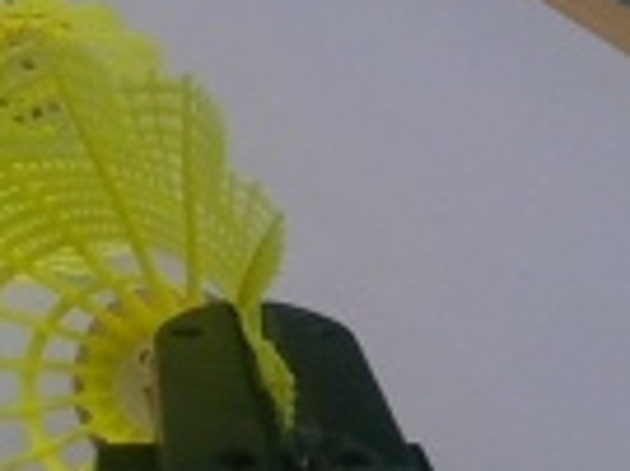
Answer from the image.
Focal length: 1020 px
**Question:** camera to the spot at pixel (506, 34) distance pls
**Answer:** 393 mm

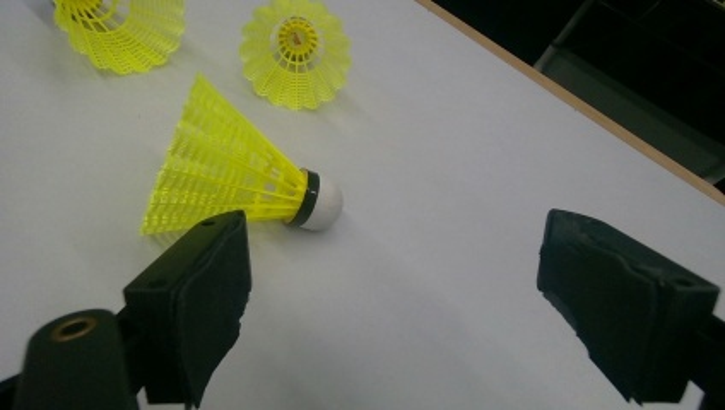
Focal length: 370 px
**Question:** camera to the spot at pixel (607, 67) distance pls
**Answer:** 1457 mm

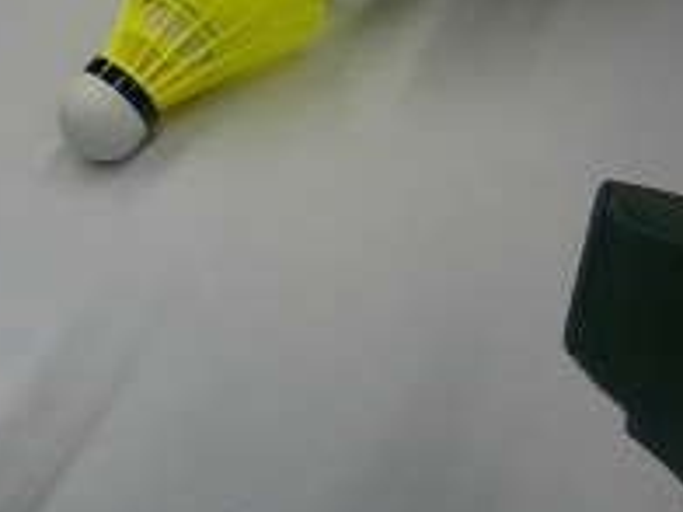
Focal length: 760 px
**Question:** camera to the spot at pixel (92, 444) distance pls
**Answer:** 160 mm

